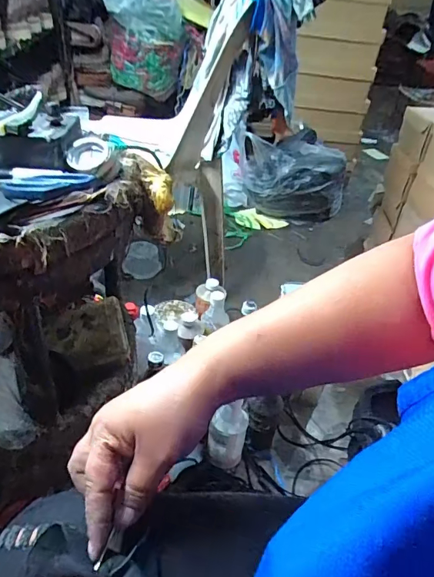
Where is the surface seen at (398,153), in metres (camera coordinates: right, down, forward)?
(0.489, -0.363, 1.216)

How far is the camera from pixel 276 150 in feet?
5.197

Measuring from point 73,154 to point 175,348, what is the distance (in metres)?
0.506

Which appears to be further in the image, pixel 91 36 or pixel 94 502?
pixel 91 36

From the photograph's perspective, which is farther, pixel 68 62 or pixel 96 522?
pixel 68 62

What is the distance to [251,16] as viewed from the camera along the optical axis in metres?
0.800

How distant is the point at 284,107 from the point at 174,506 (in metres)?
0.820

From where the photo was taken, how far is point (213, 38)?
0.940 metres

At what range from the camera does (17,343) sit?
1.425 feet

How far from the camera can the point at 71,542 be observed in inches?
10.71

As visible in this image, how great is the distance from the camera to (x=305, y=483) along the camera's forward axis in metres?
0.828

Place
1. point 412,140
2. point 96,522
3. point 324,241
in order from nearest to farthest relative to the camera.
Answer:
point 96,522 → point 412,140 → point 324,241

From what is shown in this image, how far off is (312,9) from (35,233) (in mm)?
696

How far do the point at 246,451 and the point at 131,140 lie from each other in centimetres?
82.3

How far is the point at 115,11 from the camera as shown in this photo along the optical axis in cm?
156.4

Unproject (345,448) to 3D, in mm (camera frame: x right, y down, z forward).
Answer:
(263, 327, 892)

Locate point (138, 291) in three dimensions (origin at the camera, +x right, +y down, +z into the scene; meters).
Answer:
(-0.226, 0.010, 1.263)

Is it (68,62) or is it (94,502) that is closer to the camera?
(94,502)

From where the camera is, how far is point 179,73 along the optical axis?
5.647 ft

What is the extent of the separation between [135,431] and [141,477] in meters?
0.030

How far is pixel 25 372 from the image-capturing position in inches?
18.37

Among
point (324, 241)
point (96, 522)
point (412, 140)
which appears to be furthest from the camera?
point (324, 241)

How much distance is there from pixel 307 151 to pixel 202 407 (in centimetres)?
147.2
